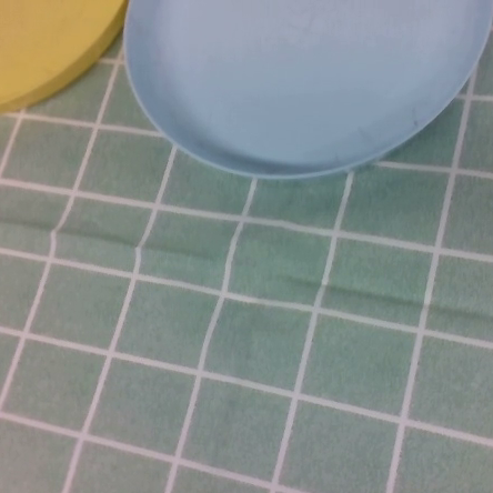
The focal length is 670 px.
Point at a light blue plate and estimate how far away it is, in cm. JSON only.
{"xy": [264, 88], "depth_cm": 36.1}
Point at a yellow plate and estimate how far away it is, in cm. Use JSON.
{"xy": [10, 52], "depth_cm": 40.3}
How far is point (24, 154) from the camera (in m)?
0.383
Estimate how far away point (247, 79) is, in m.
0.365
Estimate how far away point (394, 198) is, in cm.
32.8
